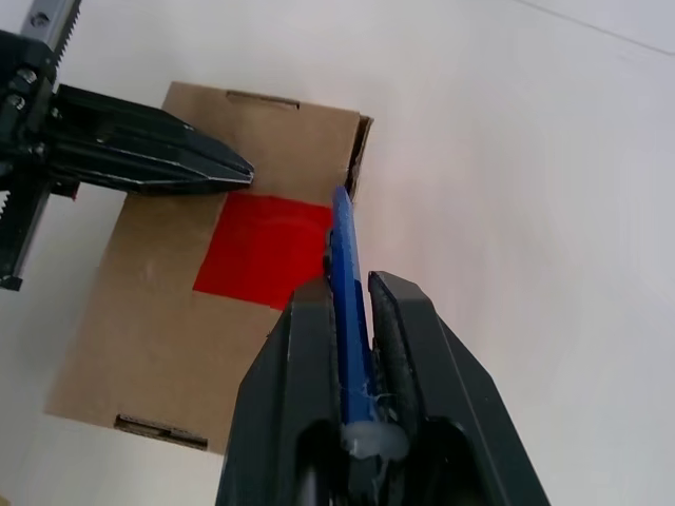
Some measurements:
Can you tell how far the spot at (83,339) is from the camera in mm? Digits only.
=> 143
Find the distance between the spot at (41,18) and the camera. (Unit: mm) Digits only.
=> 147
How long would a straight line from the spot at (236,279) to the spot at (41,18) be in mm? Digits only.
=> 116
